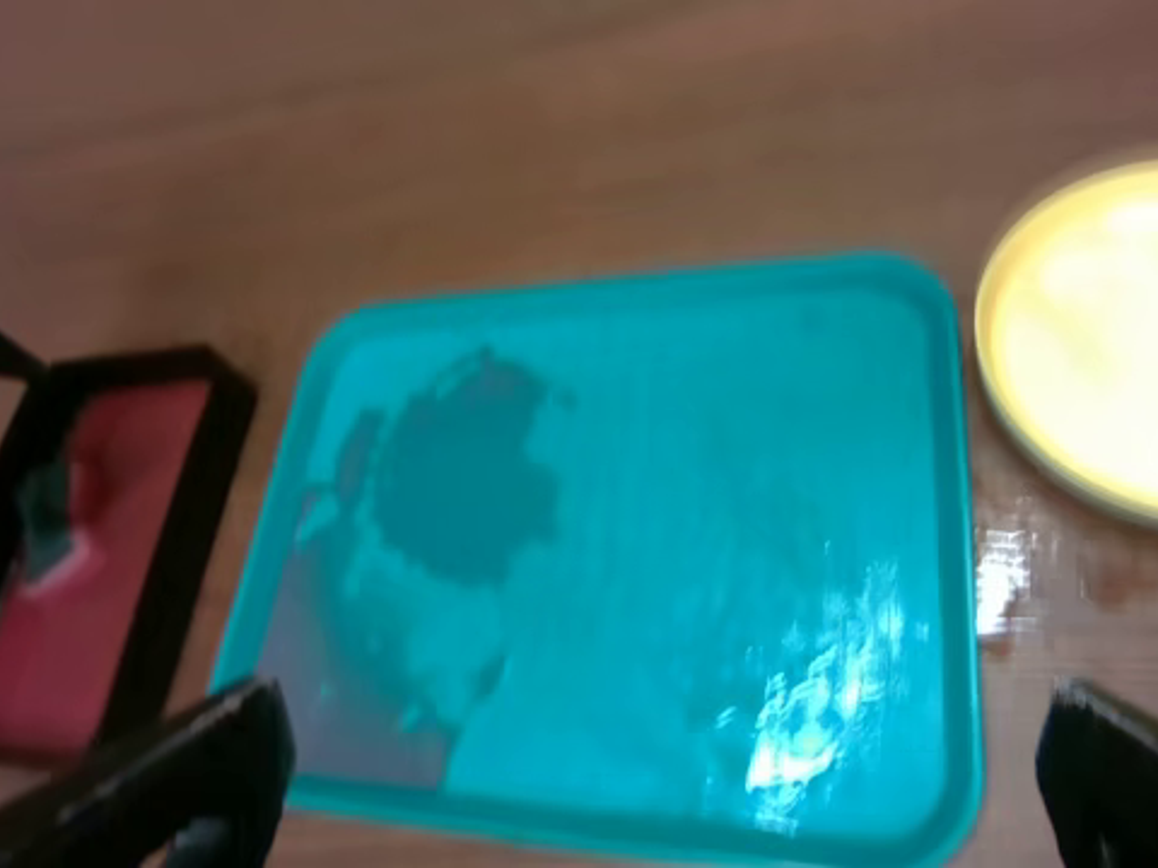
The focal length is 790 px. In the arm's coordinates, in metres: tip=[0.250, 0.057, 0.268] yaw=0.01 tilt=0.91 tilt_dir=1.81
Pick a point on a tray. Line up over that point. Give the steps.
Tray: at (954, 483)
Going straight down, the gripper lands at: (851, 784)
Offset right in the image ≈ 0.061 m
Offset up in the image ≈ 0.130 m
Image right, in the arm's axes = (cos(yaw), sin(yaw)) = (cos(0.01), sin(0.01)) = (1.000, 0.010)
Image up, in the arm's axes = (-sin(yaw), cos(yaw)) = (-0.010, 1.000)
Move = offset right * image right + offset up * image up = 0.061 * (1.000, 0.010) + 0.130 * (-0.010, 1.000) = (0.060, 0.131) m
New position = tip + move = (0.250, 0.057) + (0.060, 0.131) = (0.310, 0.188) m
Length of the move = sqrt(0.060^2 + 0.131^2) = 0.144 m
Lined up to begin with (within 0.02 m)? 0.144 >= 0.02, so no
